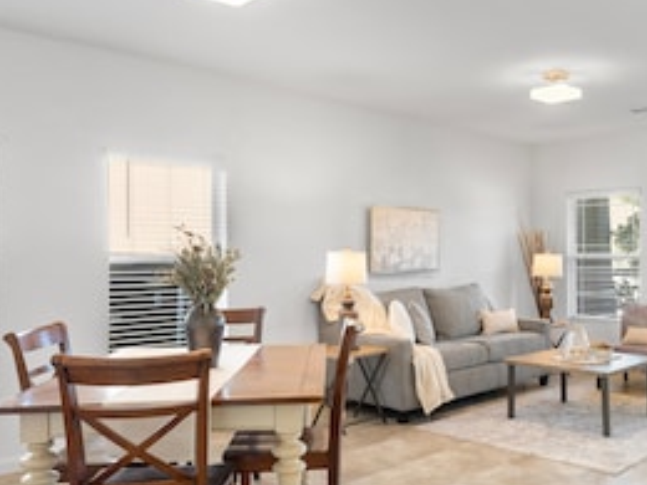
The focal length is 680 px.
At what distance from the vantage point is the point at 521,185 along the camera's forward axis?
770 cm

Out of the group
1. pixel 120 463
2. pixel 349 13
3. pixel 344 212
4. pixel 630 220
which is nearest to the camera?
pixel 120 463

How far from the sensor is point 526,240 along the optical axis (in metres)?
7.61

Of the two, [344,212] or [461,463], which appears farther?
[344,212]

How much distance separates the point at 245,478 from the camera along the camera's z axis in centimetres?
300

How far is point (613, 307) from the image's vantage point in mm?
7172

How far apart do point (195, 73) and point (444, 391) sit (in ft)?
9.63

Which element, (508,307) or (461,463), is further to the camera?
(508,307)

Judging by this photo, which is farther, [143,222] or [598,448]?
[143,222]

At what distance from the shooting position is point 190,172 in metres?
5.02

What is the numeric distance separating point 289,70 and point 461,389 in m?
2.77

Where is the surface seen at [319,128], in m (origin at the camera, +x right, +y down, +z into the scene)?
(0.01, -0.95, 5.73)

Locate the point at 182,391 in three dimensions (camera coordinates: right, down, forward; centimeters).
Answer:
(-46, 52, 244)

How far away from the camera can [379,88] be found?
5329 mm

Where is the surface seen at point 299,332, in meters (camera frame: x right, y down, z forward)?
(-0.15, 0.72, 5.52)

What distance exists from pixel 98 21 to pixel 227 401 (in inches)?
104

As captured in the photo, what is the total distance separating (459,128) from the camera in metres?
6.87

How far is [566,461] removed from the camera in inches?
151

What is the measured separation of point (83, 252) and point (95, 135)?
29.0 inches

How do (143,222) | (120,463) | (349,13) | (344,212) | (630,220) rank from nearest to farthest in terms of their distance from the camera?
(120,463) → (349,13) → (143,222) → (344,212) → (630,220)

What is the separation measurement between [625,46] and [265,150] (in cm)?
272

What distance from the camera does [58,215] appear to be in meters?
4.41

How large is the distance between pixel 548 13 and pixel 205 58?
229 cm
